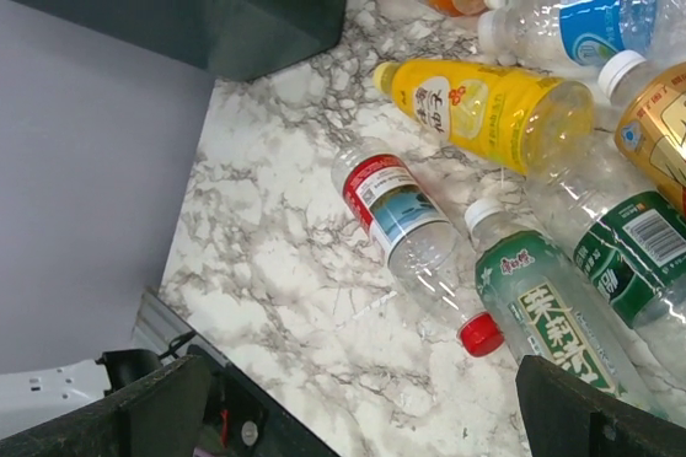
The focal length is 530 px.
If you covered the half of the photo that does show the yellow bottle at column 512, row 113, which half would stay visible, right or left? left
Suppose the image is cut in two down the middle and only the right piece is saved. Is the yellow bottle at column 512, row 113 in the saved piece? yes
